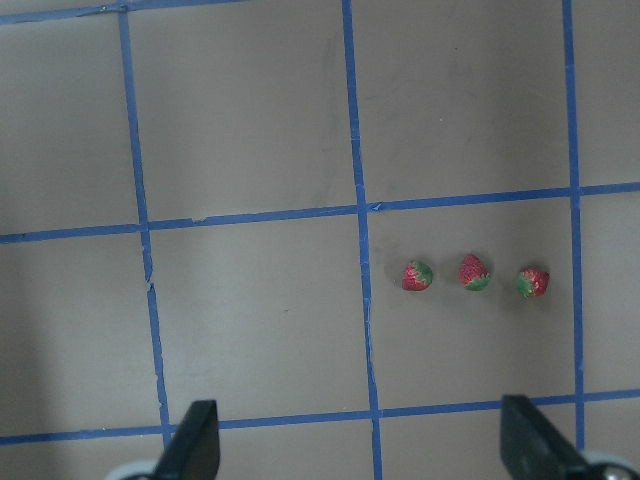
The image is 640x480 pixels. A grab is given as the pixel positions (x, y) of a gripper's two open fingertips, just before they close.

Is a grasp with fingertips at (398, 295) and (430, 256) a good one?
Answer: Yes

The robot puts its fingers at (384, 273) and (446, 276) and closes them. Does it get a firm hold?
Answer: Yes

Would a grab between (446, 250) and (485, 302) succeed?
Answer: Yes

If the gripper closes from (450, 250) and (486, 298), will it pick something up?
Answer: Yes

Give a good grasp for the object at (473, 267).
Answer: [[459, 294], [483, 249]]

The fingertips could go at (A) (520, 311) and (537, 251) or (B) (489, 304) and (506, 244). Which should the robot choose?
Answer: A

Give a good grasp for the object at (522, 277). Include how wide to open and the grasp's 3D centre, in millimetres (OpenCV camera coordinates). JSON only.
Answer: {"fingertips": [[519, 303], [539, 259]], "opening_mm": 54, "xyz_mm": [232, 44, 517]}

